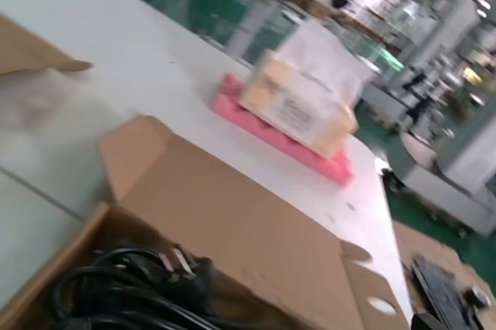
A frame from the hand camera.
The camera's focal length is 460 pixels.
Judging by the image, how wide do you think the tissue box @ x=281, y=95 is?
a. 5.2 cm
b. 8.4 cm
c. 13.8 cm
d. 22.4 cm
b. 8.4 cm
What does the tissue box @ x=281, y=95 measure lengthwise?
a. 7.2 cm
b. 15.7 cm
b. 15.7 cm
